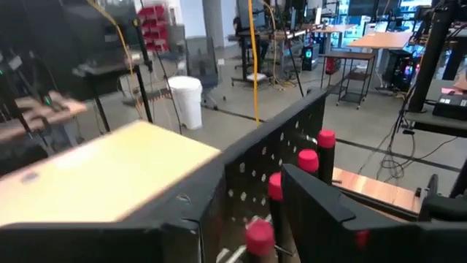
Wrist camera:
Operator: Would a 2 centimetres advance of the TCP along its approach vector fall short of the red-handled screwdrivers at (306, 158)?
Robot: Yes.
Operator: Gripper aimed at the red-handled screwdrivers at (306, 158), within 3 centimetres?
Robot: No.
